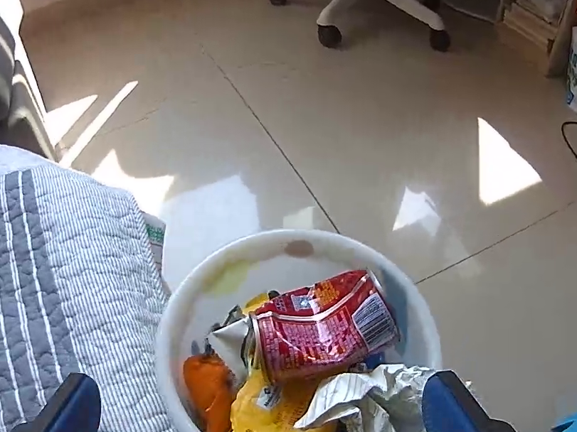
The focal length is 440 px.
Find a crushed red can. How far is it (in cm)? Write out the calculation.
Location: (313, 330)
Edge pixels: (255, 351), (387, 306)
Span in the image = sqrt((387 - 255)**2 + (351 - 306)**2) = 139 px
Real span ~ 7.8 cm
Depth = focal length * real span / span in the image = 440 * 7.8 / 139 = 24.7 cm
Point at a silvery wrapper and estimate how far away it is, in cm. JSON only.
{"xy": [364, 401], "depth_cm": 22.2}
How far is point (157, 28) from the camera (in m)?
1.172
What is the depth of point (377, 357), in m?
0.246
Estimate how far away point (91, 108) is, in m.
0.952
